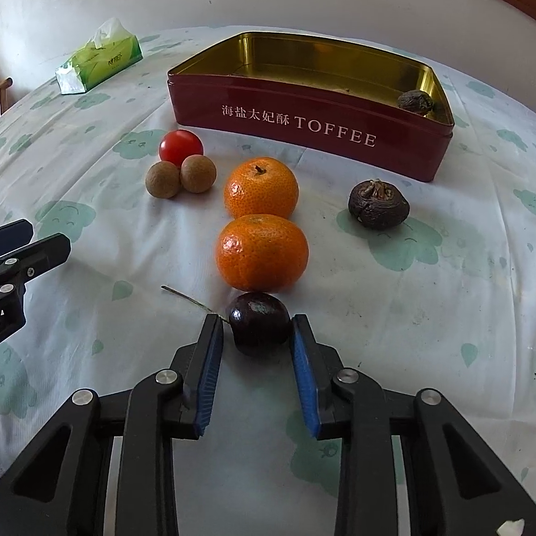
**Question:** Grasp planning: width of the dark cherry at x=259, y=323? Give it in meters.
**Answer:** Somewhere near 0.024m.

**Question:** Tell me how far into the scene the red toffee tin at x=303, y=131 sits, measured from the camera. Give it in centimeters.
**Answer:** Looks like 19.7cm.

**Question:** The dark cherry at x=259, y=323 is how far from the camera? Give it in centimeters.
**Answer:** The depth is 11.0cm.

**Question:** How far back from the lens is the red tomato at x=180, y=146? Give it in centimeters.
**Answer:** 17.8cm from the camera.

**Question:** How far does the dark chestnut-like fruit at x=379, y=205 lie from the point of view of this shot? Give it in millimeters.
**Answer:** It's 147mm away.

